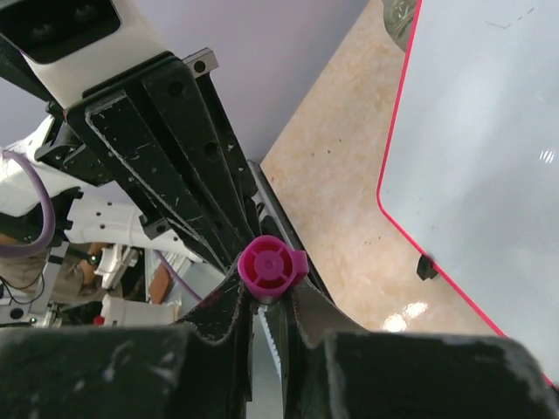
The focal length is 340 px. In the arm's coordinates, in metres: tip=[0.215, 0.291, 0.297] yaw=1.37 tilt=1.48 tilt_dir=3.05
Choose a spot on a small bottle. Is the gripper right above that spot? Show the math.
Small bottle: at (398, 12)
Going straight down, the gripper lands at: (510, 343)
Gap right in the picture ≈ 0.041 m (measured in the arm's xy plane; from this camera angle, the point appears left of the landing spot)
Gap up in the picture ≈ 0.327 m
Picture right, in the arm's axes = (cos(yaw), sin(yaw)) = (cos(1.37), sin(1.37)) = (0.199, 0.980)
Picture up, in the arm's axes = (-sin(yaw), cos(yaw)) = (-0.980, 0.199)
Move = gap right · picture right + gap up · picture up = 0.041 · (0.199, 0.980) + 0.327 · (-0.980, 0.199) = (-0.312, 0.105) m
New position = tip + move = (0.215, 0.291) + (-0.312, 0.105) = (-0.097, 0.396) m
Length of the move = √((-0.312)² + 0.105²) = 0.329 m
Lined up (within 0.02 m)? 0.329 ≥ 0.02, so no
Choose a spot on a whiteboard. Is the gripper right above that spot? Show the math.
Whiteboard: at (468, 183)
Going straight down, the gripper lands at: (510, 343)
Gap right in the picture ≈ 0.034 m (measured in the arm's xy plane; from this camera angle, the point appears left of the landing spot)
Gap up in the picture ≈ 0.120 m
Picture right, in the arm's axes = (cos(yaw), sin(yaw)) = (cos(1.37), sin(1.37)) = (0.199, 0.980)
Picture up, in the arm's axes = (-sin(yaw), cos(yaw)) = (-0.980, 0.199)
Move = gap right · picture right + gap up · picture up = 0.034 · (0.199, 0.980) + 0.120 · (-0.980, 0.199) = (-0.111, 0.057) m
New position = tip + move = (0.215, 0.291) + (-0.111, 0.057) = (0.104, 0.348) m
Length of the move = √((-0.111)² + 0.057²) = 0.125 m
Lined up (within 0.02 m)? 0.125 ≥ 0.02, so no
